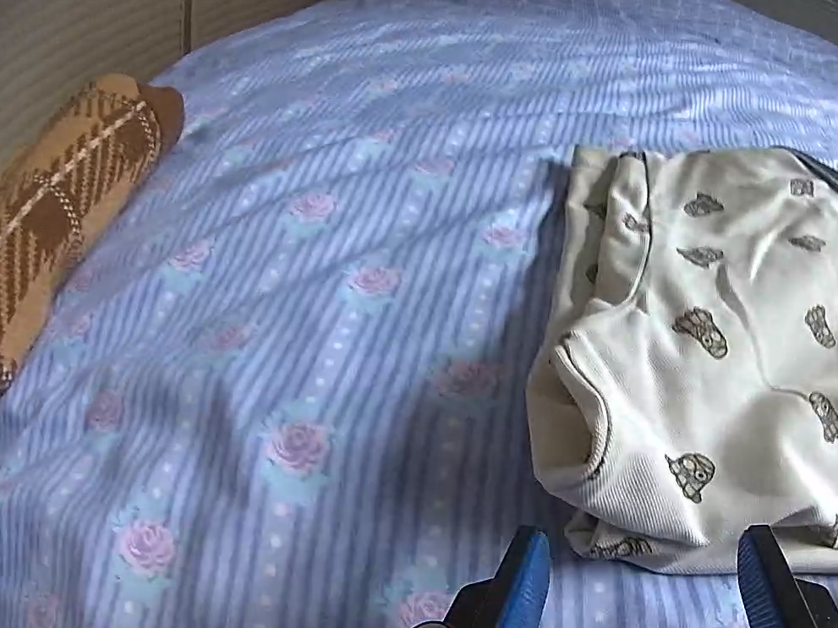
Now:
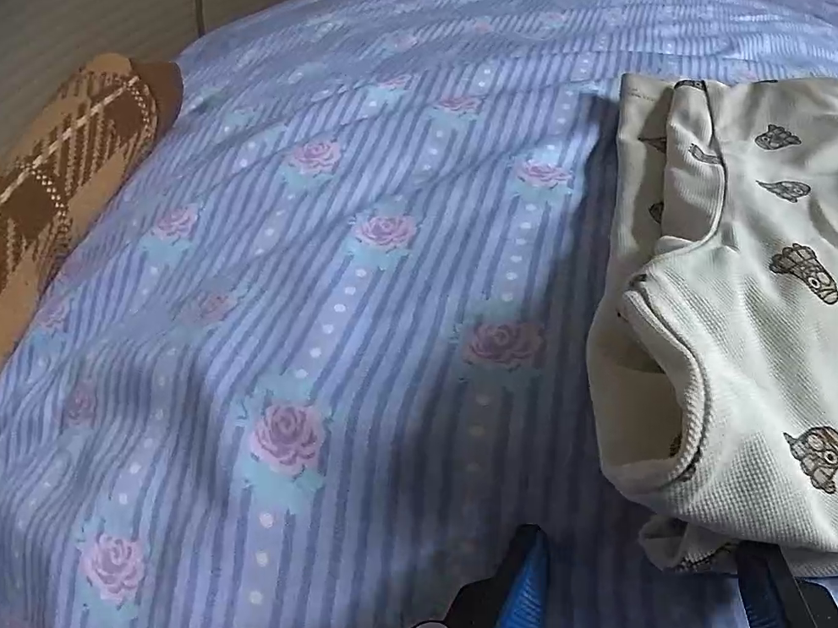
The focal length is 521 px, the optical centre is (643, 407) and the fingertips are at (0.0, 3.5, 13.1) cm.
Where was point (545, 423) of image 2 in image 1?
[500, 441]
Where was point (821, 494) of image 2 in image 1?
[690, 502]
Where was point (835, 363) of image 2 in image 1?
[714, 405]
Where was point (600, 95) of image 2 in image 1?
[556, 161]
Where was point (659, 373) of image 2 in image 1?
[575, 406]
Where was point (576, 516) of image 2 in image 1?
[521, 510]
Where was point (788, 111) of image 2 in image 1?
[717, 180]
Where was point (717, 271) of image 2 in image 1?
[628, 331]
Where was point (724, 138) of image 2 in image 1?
[656, 207]
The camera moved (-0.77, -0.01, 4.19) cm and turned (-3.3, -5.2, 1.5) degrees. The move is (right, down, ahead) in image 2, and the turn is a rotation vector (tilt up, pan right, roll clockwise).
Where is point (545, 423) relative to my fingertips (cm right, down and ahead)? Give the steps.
In image 1: (500, 441)
Lens distortion: small
Without the rotation = (500, 441) rotated by (3.3, 5.2, -1.5) degrees = (551, 414)
Shift in y = 414 − 423 = -9 px, too small to triangulate
Depth ≈ 13.3 cm
Right of the camera = (x − centre x) × depth ÷ focal length = (545 − 643) × 13.3 ÷ 521 = -2.5 cm
Down from the camera = (y − centre y) × depth ÷ focal length = (423 − 407) × 13.3 ÷ 521 = 0.4 cm
Offset = (right, down, depth) − fingertips = (-2.5, 0.4, 13.3) − (0.0, 3.5, 13.1) = (-2.5, -3.1, 0.2) cm
Between the fingers? no
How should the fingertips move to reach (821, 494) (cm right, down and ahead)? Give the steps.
In image 1: (690, 502)
Lens distortion: too large to triangulate
Depth ≈ 11.2 cm
Right of the camera ≈ 4.0 cm
Down from the camera ≈ 2.0 cm
Offset = (right, down, depth) − fingertips = (4.0, 2.0, 11.2) − (0.0, 3.5, 13.1) = (4.0, -1.5, -1.9) cm
Between the fingers? no
